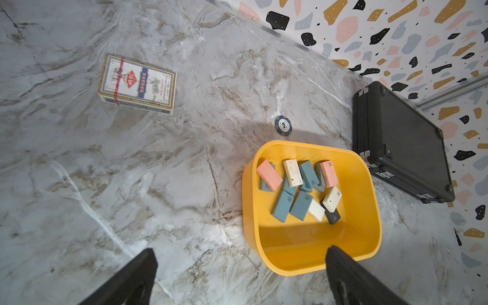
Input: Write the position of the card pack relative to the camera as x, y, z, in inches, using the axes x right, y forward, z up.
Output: (-5.6, 9.2, 3.7)
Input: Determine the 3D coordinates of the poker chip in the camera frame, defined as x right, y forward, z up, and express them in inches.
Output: (3.3, 13.4, 2.4)
